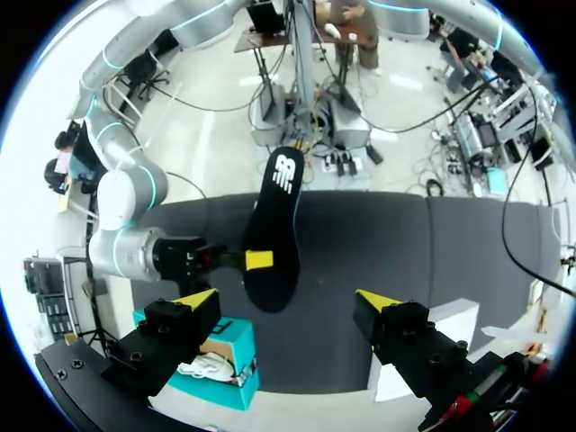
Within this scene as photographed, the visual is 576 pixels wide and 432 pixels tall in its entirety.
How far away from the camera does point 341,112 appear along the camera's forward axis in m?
1.05

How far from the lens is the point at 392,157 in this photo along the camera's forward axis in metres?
1.28

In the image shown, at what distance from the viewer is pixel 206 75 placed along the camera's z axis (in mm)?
1749

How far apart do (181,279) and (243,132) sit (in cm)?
153.2

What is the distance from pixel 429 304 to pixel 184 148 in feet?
6.87

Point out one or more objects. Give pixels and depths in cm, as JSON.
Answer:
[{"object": "insole", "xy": [274, 226], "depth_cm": 27.8}]

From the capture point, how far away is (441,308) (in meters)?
0.43

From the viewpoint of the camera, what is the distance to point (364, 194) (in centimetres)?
53.9

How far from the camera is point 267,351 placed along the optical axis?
50.6 centimetres

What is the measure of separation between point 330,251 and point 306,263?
77mm

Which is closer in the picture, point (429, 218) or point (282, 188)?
point (282, 188)

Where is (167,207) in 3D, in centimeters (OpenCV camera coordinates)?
(-46.5, -5.1, 62.6)

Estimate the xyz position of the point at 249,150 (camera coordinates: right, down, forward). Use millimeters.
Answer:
(-314, -566, 1445)

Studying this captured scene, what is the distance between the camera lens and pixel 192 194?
147.1 centimetres

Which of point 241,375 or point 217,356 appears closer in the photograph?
point 241,375

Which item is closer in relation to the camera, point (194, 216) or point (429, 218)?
point (429, 218)

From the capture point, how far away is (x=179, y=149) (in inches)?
62.06

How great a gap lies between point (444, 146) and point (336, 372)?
1915 millimetres
